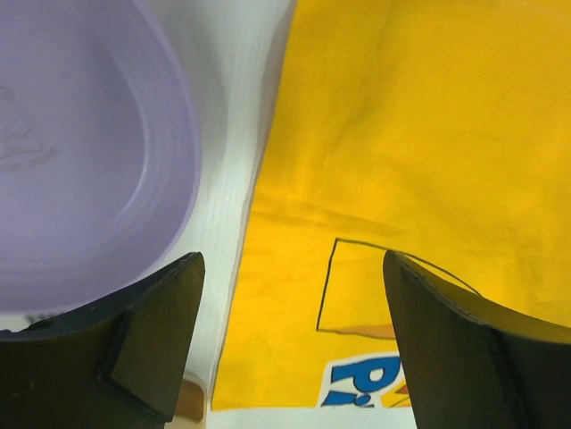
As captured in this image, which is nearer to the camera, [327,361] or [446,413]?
[446,413]

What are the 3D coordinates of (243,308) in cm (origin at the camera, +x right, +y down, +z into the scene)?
(-3.4, 6.8, 25.5)

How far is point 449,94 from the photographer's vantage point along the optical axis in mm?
199

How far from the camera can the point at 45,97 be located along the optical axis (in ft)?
0.558

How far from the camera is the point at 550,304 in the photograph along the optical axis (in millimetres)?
309

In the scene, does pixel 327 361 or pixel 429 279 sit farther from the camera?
pixel 327 361

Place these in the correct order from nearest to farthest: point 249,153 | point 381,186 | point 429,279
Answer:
point 429,279 < point 249,153 < point 381,186

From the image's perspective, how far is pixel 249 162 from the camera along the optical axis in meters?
0.202

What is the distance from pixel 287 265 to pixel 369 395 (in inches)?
7.35

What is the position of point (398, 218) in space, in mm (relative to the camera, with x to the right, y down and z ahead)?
(73, 2, 236)

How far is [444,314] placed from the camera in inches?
3.44

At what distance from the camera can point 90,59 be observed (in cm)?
16.5

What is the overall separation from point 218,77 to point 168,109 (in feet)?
0.102

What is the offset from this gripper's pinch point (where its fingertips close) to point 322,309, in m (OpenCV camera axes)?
(0.024, 0.053, 0.118)

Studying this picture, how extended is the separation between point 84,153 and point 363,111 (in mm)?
154

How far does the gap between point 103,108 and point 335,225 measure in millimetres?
150

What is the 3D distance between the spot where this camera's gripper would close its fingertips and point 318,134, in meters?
0.083

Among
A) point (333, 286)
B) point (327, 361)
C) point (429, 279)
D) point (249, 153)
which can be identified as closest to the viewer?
point (429, 279)

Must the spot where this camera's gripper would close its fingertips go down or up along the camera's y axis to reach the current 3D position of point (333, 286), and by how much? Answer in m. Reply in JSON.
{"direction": "down", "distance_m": 0.033}

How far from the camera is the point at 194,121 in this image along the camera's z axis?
7.34 inches

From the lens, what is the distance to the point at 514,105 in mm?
208

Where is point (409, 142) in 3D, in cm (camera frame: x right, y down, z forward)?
(7.2, -4.4, 21.0)

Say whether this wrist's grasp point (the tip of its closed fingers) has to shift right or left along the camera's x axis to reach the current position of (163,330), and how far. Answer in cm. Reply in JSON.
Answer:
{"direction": "left", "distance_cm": 3.9}

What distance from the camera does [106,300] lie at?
92 mm

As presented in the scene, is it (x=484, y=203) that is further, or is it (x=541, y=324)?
(x=484, y=203)

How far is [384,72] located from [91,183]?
173 millimetres

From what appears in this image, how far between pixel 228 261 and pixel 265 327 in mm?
68
